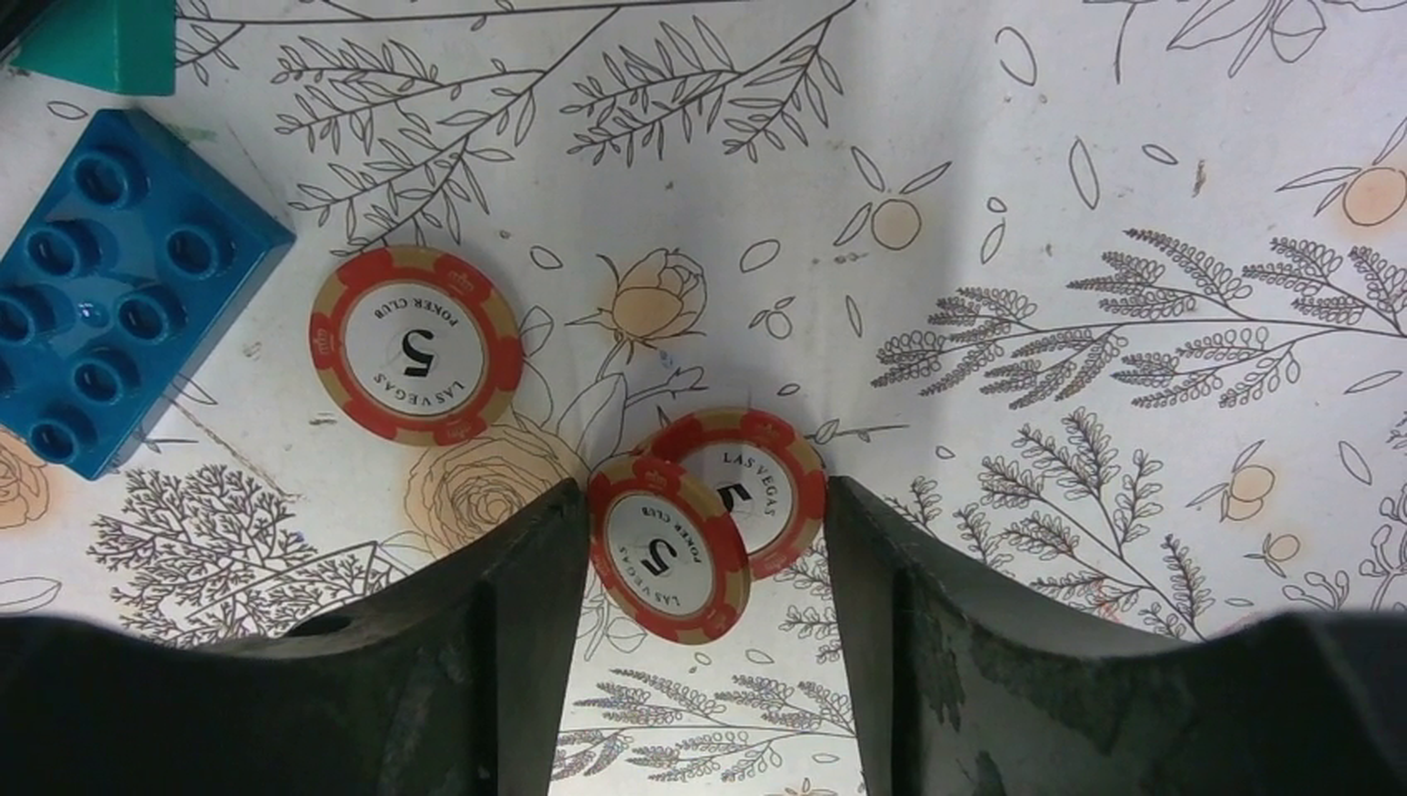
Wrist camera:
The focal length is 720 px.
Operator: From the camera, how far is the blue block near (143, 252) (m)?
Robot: 0.121 meters
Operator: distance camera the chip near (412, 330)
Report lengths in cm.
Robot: 13.5 centimeters
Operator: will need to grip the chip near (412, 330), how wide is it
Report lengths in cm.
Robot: 3.9 centimeters
